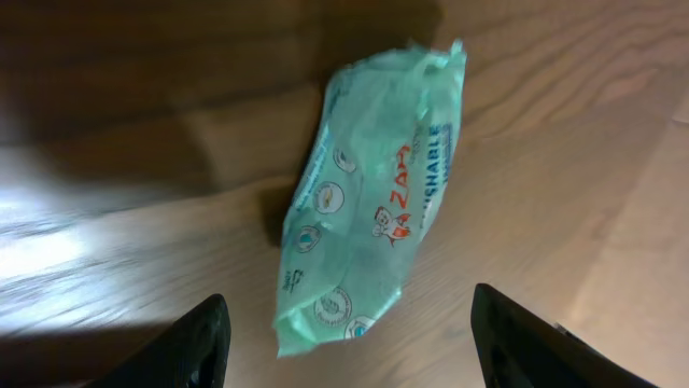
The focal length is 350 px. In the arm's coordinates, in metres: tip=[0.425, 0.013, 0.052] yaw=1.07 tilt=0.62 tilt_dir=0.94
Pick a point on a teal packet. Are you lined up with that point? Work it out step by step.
Teal packet: at (367, 199)
Where the gripper would land if it went straight down: (255, 222)
Gap right in the image ≈ 0.034 m
Gap up in the image ≈ 0.012 m
Image right, in the arm's axes = (cos(yaw), sin(yaw)) = (cos(1.07), sin(1.07)) = (0.480, 0.877)
Image up, in the arm's axes = (-sin(yaw), cos(yaw)) = (-0.877, 0.480)
Move = gap right × image right + gap up × image up = 0.034 × (0.480, 0.877) + 0.012 × (-0.877, 0.480) = (0.006, 0.036) m
New position = tip + move = (0.425, 0.013) + (0.006, 0.036) = (0.431, 0.049) m
Length of the move = √(0.006² + 0.036²) = 0.036 m
Lined up (within 0.02 m)? 0.036 ≥ 0.02, so no
